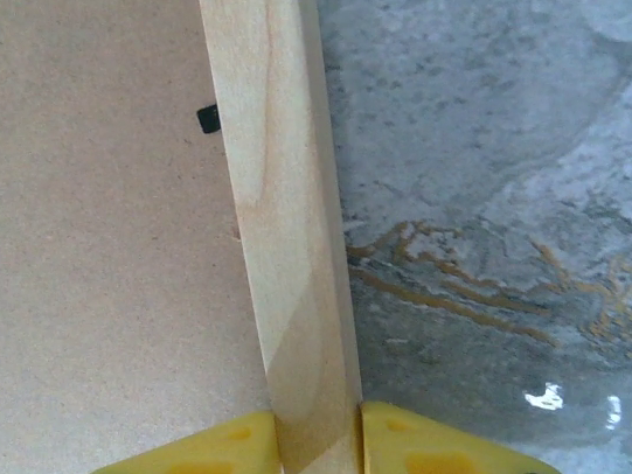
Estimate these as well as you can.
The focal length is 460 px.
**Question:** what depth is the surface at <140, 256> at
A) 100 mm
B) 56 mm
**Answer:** A) 100 mm

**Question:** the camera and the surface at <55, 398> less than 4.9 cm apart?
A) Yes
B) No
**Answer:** B) No

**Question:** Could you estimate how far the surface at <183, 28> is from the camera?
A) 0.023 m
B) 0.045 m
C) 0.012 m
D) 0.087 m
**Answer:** D) 0.087 m

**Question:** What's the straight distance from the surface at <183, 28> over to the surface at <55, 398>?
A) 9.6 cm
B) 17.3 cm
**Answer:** A) 9.6 cm

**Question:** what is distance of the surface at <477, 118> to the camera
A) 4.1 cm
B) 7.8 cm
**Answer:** B) 7.8 cm

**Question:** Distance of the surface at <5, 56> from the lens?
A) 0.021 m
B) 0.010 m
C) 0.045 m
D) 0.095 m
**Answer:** D) 0.095 m

